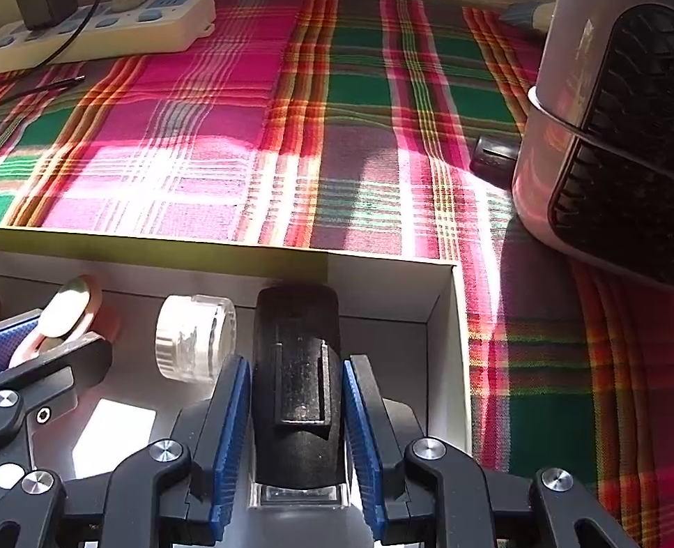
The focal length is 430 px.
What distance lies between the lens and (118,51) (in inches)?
10.28

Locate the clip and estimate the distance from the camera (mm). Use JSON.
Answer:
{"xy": [72, 309], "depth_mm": 122}

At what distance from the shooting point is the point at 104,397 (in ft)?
0.412

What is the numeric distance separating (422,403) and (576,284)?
0.088m

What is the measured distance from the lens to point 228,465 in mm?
81

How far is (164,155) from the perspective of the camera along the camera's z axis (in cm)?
19.6

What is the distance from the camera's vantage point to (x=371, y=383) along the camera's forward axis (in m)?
0.105

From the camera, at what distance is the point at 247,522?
0.108m

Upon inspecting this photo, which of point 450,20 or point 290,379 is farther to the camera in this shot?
point 450,20

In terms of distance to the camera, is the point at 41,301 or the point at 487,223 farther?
the point at 487,223

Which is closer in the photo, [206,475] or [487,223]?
[206,475]

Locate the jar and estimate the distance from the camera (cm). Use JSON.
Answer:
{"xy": [196, 337], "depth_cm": 11.3}

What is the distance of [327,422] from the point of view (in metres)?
0.106

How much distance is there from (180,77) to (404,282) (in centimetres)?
20.8

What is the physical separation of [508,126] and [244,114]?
0.489 feet

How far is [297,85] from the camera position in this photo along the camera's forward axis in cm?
23.7

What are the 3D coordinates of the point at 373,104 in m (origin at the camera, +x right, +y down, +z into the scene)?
(0.022, -0.094, 0.227)

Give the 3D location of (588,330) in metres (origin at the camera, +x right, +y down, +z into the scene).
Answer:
(0.101, 0.023, 0.149)

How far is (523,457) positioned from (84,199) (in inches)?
8.40

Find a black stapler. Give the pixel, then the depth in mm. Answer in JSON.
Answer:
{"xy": [299, 386], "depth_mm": 110}
